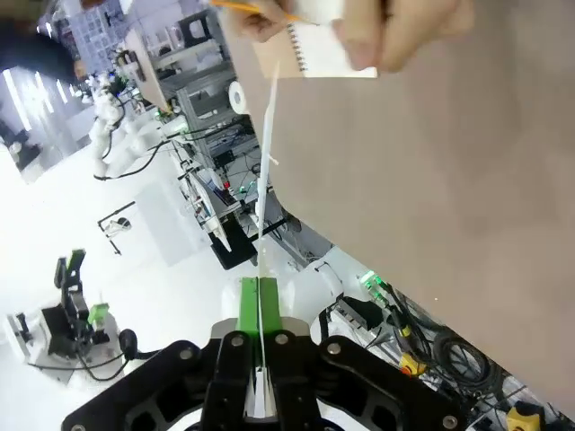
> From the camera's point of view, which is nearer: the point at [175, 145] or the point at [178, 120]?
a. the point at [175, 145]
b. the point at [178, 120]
b
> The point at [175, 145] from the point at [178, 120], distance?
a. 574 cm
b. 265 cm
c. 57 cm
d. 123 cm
c
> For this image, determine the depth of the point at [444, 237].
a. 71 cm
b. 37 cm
b
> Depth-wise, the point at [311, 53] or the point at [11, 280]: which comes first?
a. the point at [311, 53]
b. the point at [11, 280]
a
